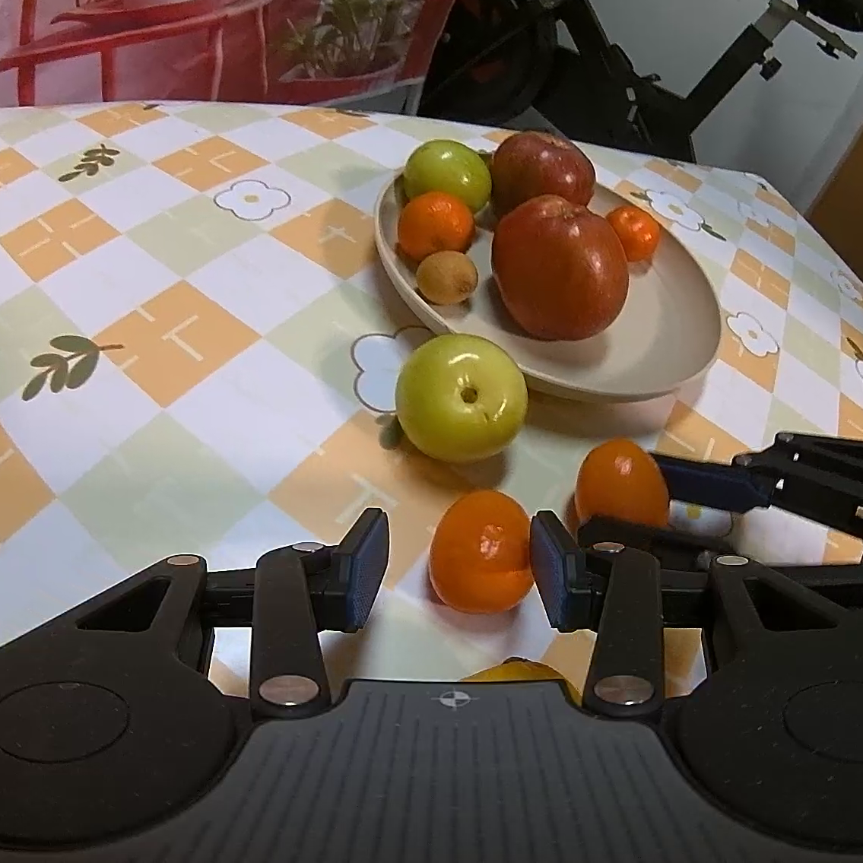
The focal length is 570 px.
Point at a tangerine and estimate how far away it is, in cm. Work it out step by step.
Position in the image: (482, 550)
Edge pixels: (481, 490), (481, 614)
Size in the image = 614 - 490 = 124 px
Real size ≈ 3.9 cm
Distance = focal length * real size / size in the image = 570 * 3.9 / 124 = 17.9 cm
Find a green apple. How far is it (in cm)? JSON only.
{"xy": [462, 397], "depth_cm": 19.5}
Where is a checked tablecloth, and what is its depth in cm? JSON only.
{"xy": [86, 302], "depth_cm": 21.9}
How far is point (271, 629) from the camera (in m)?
0.074
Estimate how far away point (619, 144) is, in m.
1.171
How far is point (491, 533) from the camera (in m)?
0.165
